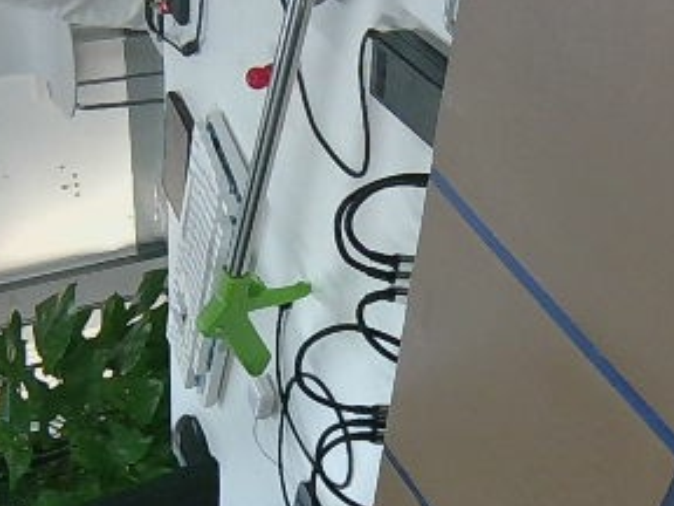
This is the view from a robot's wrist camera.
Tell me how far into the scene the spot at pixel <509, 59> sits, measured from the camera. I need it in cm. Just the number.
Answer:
54.6
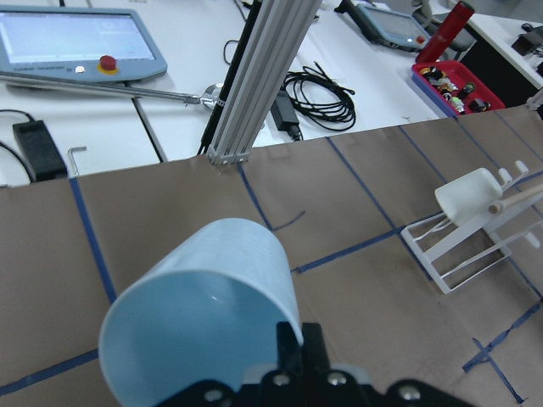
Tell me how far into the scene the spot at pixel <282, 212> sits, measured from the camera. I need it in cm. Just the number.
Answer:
64.5
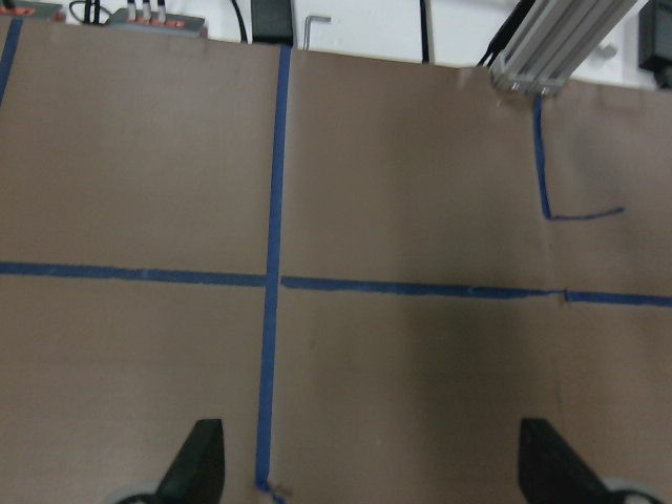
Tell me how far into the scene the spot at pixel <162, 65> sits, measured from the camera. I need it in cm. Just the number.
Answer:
44.1
